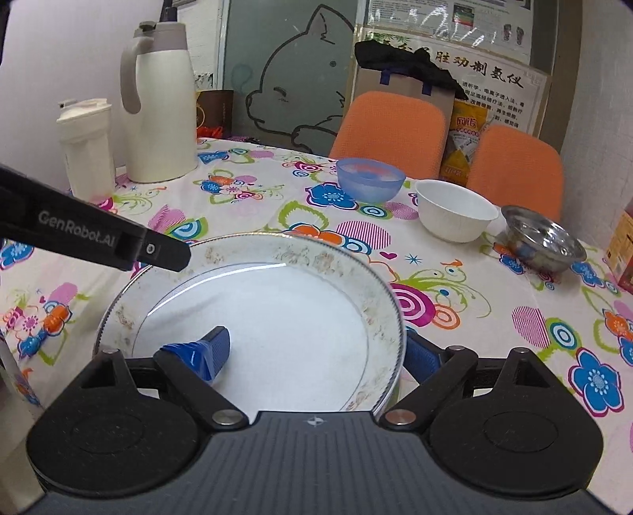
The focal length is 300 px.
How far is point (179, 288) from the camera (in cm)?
18.0
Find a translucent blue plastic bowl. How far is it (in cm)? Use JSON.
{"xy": [370, 181], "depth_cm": 37.0}
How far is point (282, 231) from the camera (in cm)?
32.6
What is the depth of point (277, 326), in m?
0.17
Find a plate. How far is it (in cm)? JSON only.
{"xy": [315, 326], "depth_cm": 16.3}
